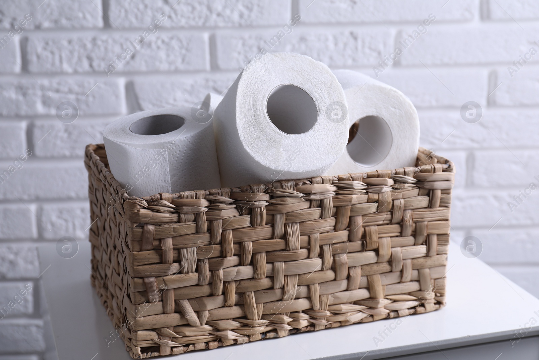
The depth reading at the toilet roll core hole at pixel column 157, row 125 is 0.636 m.
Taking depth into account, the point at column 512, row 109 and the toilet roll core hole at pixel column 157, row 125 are 0.518 m apart.
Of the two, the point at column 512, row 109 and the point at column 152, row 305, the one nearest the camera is the point at column 152, row 305.
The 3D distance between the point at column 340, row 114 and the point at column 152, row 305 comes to 0.206 m.
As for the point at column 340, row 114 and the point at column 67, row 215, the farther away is the point at column 67, row 215.
